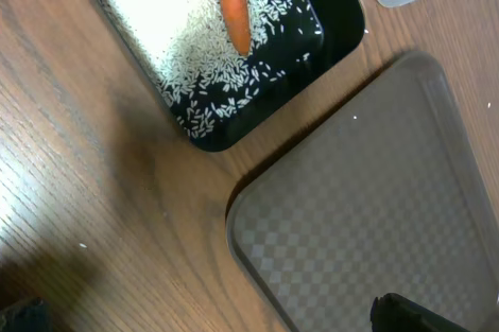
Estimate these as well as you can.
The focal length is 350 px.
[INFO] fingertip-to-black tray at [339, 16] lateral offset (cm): right 11.4
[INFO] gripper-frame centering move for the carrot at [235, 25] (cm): right 2.1, up 7.1
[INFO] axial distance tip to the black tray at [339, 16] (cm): 26.5
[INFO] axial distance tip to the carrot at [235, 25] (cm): 23.6
